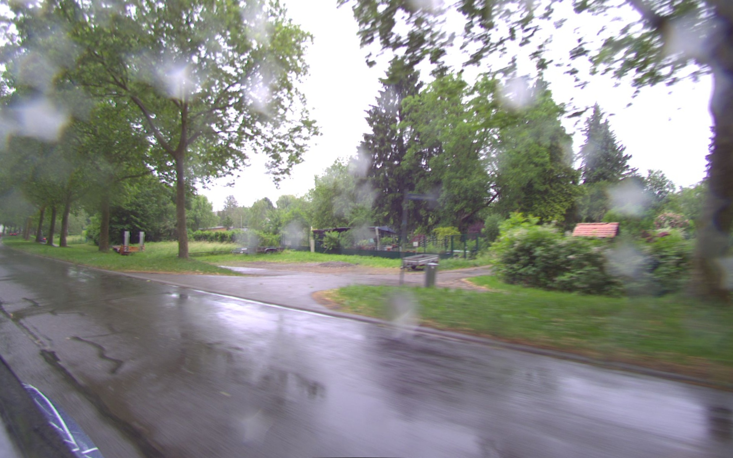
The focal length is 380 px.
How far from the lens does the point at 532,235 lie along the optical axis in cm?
1563

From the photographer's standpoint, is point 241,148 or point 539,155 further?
point 539,155

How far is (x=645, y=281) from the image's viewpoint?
470 inches

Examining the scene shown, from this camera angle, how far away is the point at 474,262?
24.7 meters

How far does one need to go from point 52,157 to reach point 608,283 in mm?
34674

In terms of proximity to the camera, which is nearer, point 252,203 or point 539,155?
point 539,155

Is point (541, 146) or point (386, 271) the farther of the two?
point (541, 146)

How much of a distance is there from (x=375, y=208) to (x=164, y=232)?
3185cm

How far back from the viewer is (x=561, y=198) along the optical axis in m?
34.6

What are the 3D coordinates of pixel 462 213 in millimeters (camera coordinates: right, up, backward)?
(10923, 1444, -40734)

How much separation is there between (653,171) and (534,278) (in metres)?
55.5

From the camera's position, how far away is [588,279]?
13.3m

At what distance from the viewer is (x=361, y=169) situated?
44759 mm

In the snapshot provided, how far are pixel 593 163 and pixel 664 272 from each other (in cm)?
4687

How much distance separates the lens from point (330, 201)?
48955mm

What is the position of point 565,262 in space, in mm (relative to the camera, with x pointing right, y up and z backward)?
(7638, -1247, -14205)

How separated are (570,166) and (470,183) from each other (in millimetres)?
9251

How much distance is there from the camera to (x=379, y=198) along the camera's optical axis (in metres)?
43.3

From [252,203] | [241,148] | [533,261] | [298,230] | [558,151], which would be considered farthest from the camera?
[252,203]

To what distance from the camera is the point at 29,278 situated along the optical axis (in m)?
13.5

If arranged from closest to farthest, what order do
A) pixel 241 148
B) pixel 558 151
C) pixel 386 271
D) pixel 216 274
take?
1. pixel 216 274
2. pixel 241 148
3. pixel 386 271
4. pixel 558 151

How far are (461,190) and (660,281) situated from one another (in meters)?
25.1

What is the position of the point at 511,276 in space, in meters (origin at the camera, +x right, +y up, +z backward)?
(6.43, -2.05, -16.25)
